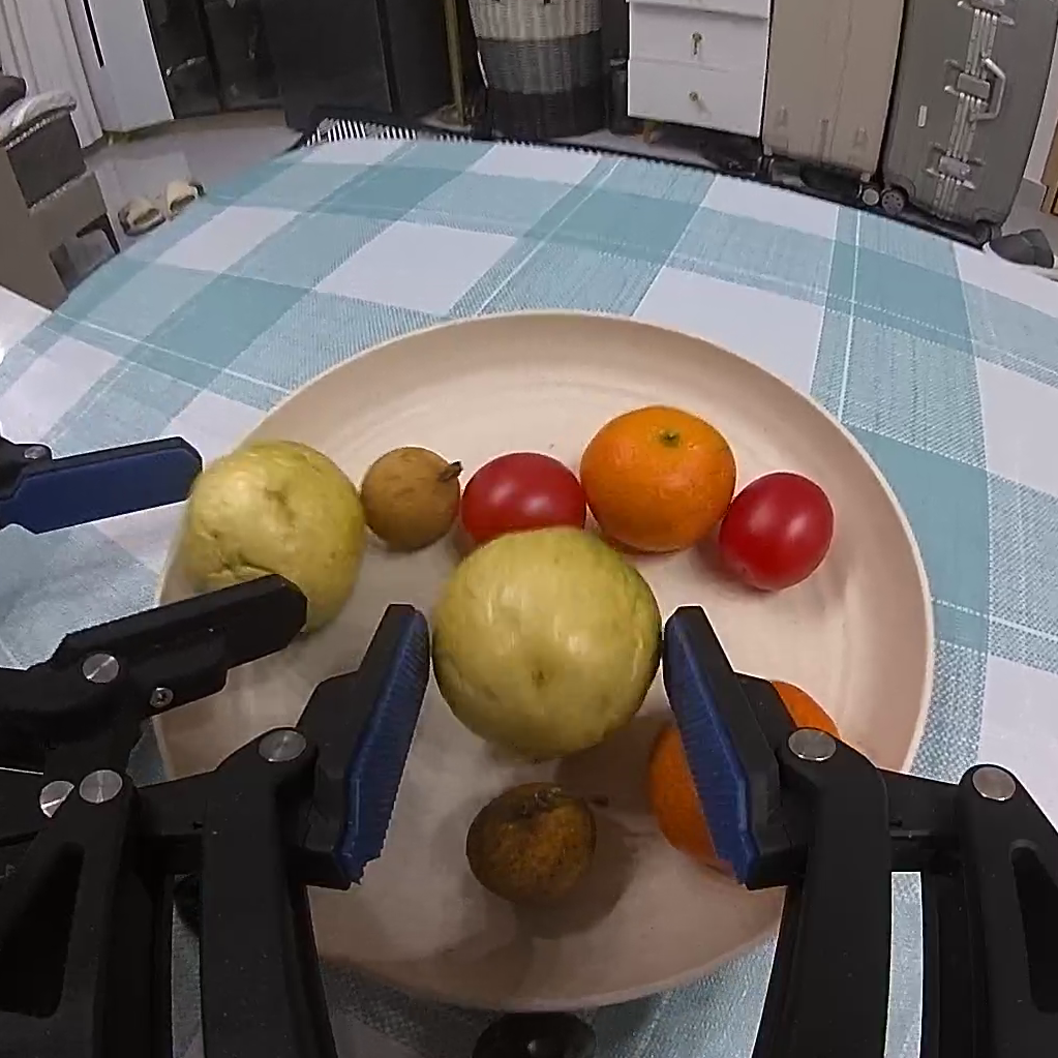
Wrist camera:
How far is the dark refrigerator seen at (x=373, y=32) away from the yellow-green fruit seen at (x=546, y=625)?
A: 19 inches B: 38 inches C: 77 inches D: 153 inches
C
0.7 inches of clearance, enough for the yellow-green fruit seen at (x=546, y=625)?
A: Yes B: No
B
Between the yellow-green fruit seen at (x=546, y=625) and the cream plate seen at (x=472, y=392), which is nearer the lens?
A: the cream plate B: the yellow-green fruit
B
